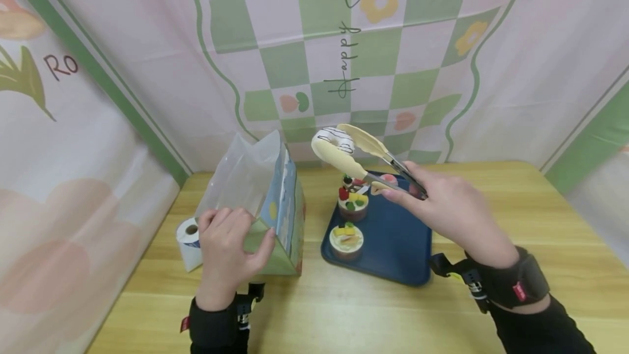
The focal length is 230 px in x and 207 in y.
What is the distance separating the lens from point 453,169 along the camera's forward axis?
25.29 inches

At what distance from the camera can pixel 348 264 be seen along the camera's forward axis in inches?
19.50

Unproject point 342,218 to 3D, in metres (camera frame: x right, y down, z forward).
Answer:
(0.097, 0.113, 0.576)

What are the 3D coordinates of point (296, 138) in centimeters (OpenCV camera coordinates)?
(-1.6, -11.3, 62.0)

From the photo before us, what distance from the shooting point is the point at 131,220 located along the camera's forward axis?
512 millimetres

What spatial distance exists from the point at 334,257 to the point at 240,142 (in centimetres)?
33.5

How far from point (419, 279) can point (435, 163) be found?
14.48 inches

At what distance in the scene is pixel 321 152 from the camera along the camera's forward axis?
35.4 cm

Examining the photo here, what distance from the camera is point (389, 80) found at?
46.6 centimetres

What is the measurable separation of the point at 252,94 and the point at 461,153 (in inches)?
22.20

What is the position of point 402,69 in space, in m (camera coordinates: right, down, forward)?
(0.190, -0.228, 0.448)

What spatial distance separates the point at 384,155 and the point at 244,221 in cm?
23.7

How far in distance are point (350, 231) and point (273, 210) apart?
20.3cm

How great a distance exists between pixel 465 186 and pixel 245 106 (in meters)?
0.461

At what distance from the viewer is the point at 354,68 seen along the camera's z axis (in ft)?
1.502

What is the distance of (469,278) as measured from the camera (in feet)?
0.912

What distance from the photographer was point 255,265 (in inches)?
11.70

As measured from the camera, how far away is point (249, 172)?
532mm
